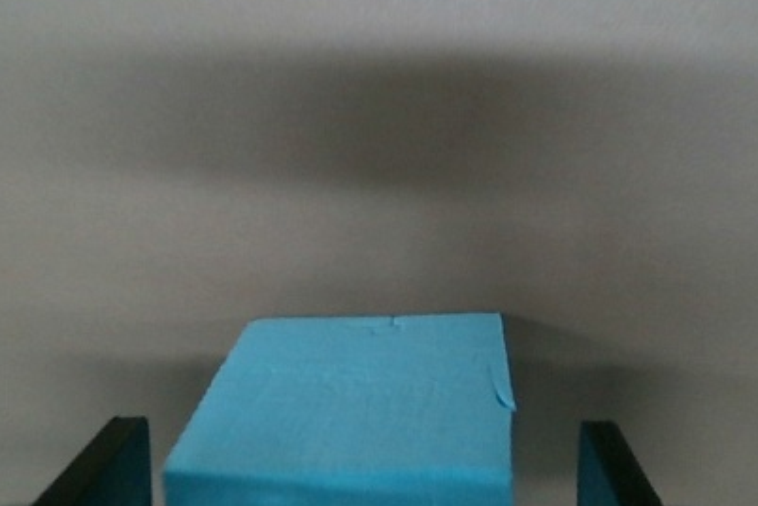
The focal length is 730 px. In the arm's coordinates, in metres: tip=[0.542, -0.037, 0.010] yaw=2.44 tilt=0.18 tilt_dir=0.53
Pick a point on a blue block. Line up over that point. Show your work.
Blue block: at (338, 472)
Where the gripper would land: (367, 437)
Error right in the picture ≈ -0.001 m
Error up in the picture ≈ 0.019 m (as if seen from straight overhead; perspective puts the point's pixel below the landing spot)
Picture right, in the arm's axes = (cos(yaw), sin(yaw)) = (cos(2.44), sin(2.44)) = (-0.764, 0.645)
Picture up, in the arm's axes = (-sin(yaw), cos(yaw)) = (-0.645, -0.764)
Move = error right × picture right + error up × picture up = -0.001 × (-0.764, 0.645) + 0.019 × (-0.645, -0.764) = (-0.011, -0.015) m
Goal = tip + move = (0.542, -0.037) + (-0.011, -0.015) = (0.531, -0.052) m
Distance to move = √((-0.011)² + (-0.015)²) = 0.019 m
Lined up to begin with (within 0.02 m)? 0.019 < 0.02, so yes
